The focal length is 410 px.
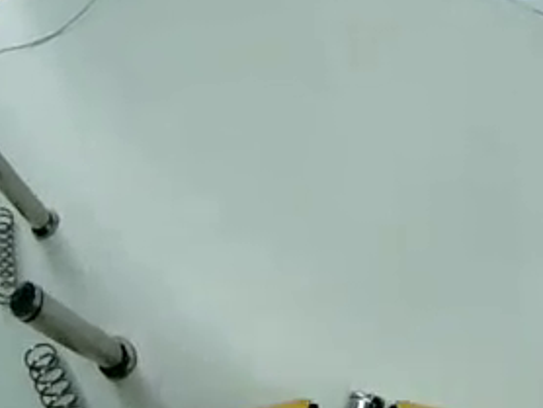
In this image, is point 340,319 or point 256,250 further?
point 256,250

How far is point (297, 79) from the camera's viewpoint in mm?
224

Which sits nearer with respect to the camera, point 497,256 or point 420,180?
point 497,256

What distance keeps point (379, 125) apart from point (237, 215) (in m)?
0.08

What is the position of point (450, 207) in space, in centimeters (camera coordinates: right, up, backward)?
(7.4, -0.1, -16.0)

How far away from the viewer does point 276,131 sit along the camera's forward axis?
0.660 feet

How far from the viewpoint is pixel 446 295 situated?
138mm

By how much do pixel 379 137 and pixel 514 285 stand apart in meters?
0.09

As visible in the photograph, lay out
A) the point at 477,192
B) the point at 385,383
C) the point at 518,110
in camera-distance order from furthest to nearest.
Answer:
the point at 518,110
the point at 477,192
the point at 385,383

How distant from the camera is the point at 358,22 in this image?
0.26 m

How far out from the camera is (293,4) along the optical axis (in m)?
0.28

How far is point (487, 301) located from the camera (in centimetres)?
13.3

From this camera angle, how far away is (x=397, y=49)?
23.1cm

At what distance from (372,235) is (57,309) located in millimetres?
117

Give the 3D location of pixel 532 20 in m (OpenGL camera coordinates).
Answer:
(0.189, 0.143, -0.244)

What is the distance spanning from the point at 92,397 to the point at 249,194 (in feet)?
0.35

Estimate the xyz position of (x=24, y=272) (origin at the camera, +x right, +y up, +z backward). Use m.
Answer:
(-0.125, -0.032, -0.177)

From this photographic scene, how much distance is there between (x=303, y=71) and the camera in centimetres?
22.8

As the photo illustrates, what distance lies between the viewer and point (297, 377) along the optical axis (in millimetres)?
131

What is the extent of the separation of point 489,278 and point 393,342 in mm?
46

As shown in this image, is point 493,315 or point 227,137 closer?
point 493,315

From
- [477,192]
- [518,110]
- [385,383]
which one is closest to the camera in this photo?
[385,383]

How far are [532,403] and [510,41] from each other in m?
0.23
